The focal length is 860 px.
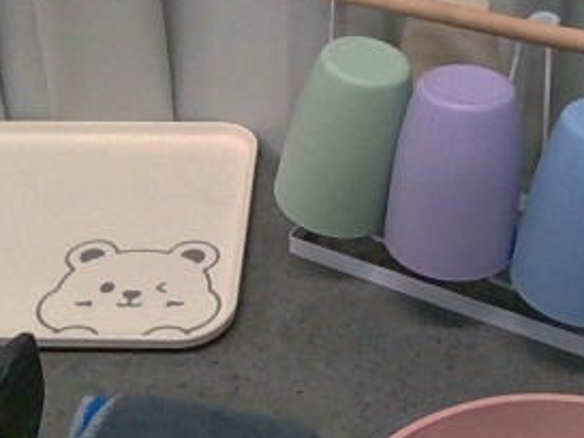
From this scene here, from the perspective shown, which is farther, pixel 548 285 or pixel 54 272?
pixel 54 272

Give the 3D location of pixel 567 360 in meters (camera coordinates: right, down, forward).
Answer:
(0.164, 0.084, 0.510)

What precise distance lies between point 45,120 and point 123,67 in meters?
0.094

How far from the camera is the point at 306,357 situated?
51.4cm

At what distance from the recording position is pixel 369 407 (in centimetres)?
48.1

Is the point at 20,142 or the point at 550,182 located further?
the point at 20,142

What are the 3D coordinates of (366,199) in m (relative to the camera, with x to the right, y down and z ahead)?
(0.045, -0.012, 0.507)

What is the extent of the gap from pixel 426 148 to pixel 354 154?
51 millimetres

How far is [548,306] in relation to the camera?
45.9cm

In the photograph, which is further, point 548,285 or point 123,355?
point 123,355

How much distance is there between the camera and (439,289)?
54.0 cm

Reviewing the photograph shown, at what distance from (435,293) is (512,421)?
0.201m

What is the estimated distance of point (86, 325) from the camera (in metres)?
0.534

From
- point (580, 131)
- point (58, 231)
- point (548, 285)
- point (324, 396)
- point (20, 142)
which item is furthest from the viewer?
point (20, 142)

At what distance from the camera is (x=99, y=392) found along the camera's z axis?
49.4 centimetres

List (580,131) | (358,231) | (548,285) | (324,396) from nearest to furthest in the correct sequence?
1. (580,131)
2. (548,285)
3. (324,396)
4. (358,231)

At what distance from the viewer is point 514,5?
2.038 ft

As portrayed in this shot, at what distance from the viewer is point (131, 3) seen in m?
0.654

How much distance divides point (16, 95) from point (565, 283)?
49.3 cm

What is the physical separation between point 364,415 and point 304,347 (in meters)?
0.065

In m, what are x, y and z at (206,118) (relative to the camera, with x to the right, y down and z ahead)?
(-0.073, -0.087, 0.730)

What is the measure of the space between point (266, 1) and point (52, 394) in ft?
1.070

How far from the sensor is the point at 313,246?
1.910ft
